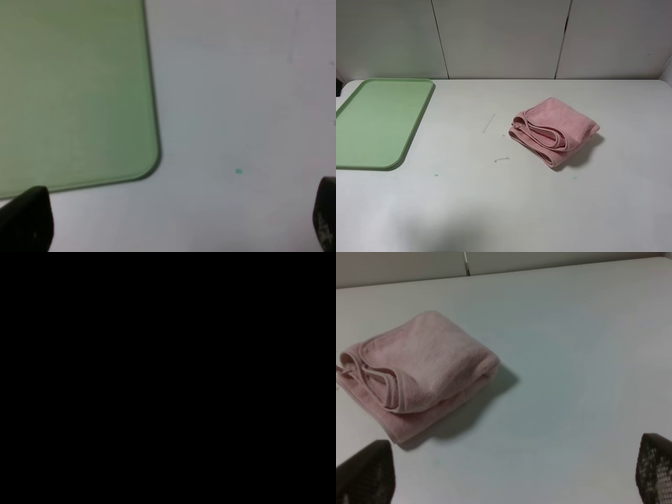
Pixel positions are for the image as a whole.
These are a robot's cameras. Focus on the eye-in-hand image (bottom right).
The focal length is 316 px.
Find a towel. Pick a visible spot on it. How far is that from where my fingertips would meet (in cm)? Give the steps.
Where the fingertips would meet: pixel (515, 461), depth ~ 12.0 cm
Towel: pixel (420, 373), depth ~ 42.9 cm
Ahead = object depth - fingertip depth = 42.9 - 12.0 = 30.9 cm
Right of the fingertips ~ -11.7 cm
Down from the fingertips ~ -4.0 cm
Total distance = sqrt(ahead**2 + right**2 + down**2) = sqrt(30.9**2 + (-11.7)**2 + (-4.0)**2) = 33.3 cm
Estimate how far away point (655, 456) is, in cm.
10.7
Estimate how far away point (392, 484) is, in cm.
11.8
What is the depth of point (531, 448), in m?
0.402
